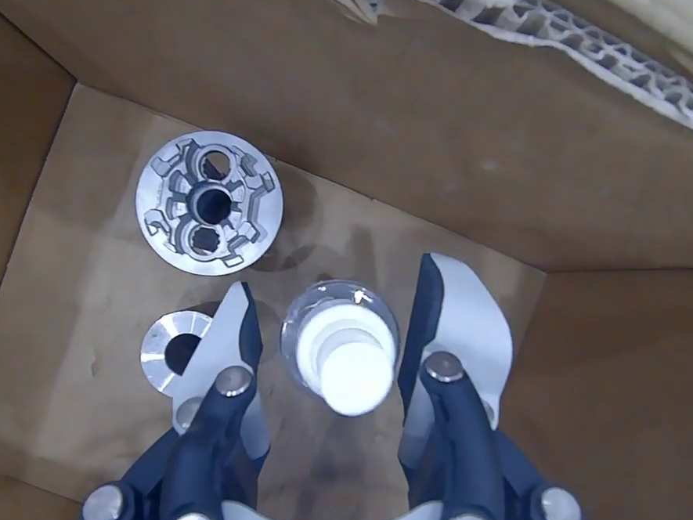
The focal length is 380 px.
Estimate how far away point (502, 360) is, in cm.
8.9
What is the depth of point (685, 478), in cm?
11.6
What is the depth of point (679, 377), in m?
0.131
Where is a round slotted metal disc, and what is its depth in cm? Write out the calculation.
Pixel: (175, 335)
Opposite edges: (149, 381), (188, 311)
Apparent span = √((188 - 149)² + (381 - 311)²) = 80 px
Physical span ≈ 3.5 cm
Depth = focal length × physical span / apparent span = 380 × 3.5 / 80 = 16.6 cm
